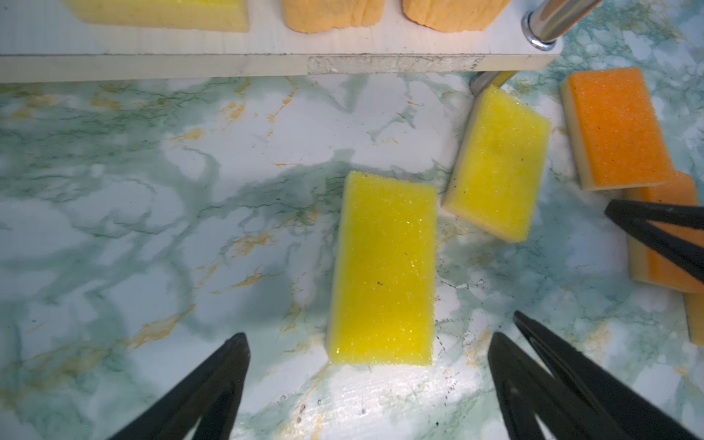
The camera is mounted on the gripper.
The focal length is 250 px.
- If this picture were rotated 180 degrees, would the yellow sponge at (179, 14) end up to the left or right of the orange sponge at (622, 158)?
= right
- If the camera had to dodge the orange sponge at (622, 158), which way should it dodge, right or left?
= left
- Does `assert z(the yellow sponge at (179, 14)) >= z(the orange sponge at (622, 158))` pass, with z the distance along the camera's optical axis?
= no
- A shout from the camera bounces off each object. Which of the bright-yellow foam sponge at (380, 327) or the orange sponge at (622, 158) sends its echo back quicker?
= the bright-yellow foam sponge
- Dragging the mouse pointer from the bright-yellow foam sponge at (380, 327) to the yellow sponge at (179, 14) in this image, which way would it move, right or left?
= left
